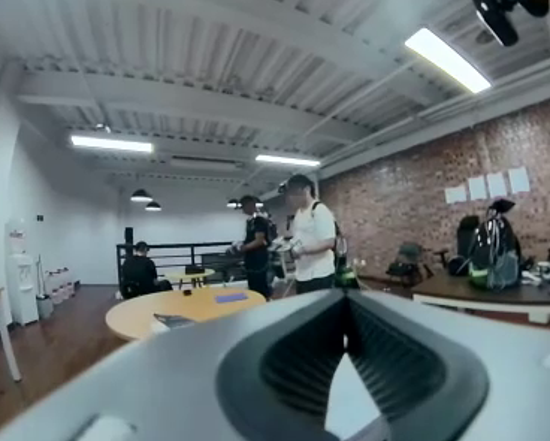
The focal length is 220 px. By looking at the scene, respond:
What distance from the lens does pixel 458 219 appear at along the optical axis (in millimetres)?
2282

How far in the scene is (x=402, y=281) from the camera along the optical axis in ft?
10.19

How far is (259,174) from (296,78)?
2817mm

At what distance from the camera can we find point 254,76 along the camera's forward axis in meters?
2.25

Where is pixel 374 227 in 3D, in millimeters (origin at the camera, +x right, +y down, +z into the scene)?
(1702, 167, 3670)

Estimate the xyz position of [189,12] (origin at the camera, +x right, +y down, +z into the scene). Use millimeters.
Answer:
(-664, -1308, 1132)

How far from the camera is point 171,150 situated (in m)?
3.95

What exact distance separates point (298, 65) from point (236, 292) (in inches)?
86.59

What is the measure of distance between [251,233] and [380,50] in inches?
96.40

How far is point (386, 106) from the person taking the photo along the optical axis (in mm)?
2722

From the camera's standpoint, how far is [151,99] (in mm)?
2274

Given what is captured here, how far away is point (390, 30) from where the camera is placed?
136.7cm

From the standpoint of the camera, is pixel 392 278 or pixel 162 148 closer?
pixel 392 278

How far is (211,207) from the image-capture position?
195.48 inches

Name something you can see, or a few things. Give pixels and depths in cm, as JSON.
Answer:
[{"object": "ceiling", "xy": [233, 5], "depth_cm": 112.1}]

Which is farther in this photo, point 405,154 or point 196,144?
point 196,144

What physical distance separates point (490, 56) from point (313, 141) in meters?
3.14

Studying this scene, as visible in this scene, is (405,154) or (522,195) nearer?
(522,195)
